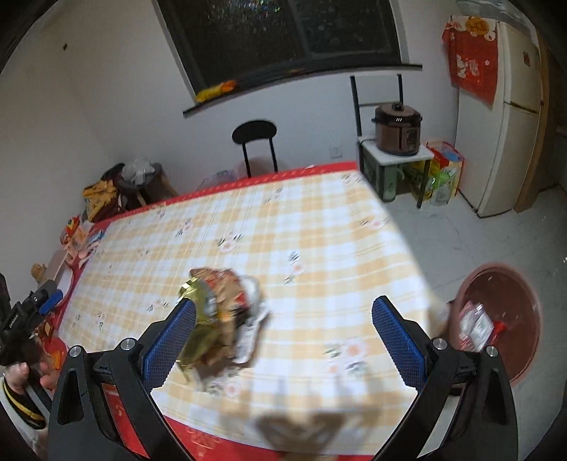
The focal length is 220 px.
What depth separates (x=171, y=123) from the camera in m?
1.15

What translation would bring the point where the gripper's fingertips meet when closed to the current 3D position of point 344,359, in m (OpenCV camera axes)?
(0.086, 0.134, 0.128)

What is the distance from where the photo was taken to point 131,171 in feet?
3.63

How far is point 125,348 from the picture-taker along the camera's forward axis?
0.06 meters

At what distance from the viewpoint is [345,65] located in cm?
98.2

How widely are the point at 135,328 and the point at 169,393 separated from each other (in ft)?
0.63

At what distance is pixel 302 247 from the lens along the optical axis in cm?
41.7

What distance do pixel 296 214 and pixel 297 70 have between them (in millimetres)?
1086

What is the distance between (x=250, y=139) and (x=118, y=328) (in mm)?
1004

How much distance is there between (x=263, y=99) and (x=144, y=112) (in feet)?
2.63

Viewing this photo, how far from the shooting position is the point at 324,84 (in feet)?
3.47

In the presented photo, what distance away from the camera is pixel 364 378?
8.96 inches

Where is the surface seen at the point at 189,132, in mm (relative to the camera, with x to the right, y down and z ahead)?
(-601, -676, 1215)

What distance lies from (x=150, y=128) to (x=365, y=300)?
1.55 meters

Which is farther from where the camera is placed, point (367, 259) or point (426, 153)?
point (426, 153)

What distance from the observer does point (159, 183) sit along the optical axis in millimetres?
1364

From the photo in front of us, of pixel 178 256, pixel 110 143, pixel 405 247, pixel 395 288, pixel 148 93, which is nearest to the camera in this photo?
pixel 395 288

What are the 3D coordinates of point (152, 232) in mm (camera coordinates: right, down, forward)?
(-413, -10, 612)

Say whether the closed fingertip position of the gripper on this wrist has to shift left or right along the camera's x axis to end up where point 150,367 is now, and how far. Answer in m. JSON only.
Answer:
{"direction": "left", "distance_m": 0.051}

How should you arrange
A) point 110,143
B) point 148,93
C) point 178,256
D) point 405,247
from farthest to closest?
point 110,143 → point 148,93 → point 178,256 → point 405,247

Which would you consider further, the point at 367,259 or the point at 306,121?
the point at 306,121

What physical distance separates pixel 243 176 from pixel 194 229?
3.342 ft

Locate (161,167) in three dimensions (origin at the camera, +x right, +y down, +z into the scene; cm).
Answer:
(-82.9, -46.9, 127.9)

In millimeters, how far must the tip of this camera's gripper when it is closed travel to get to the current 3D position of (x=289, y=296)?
235

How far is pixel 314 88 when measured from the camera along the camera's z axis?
1.08 metres

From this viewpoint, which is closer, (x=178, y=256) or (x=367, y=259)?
(x=367, y=259)

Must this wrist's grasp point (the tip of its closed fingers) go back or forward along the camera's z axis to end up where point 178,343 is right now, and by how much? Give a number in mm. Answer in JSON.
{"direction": "back", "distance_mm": 43}
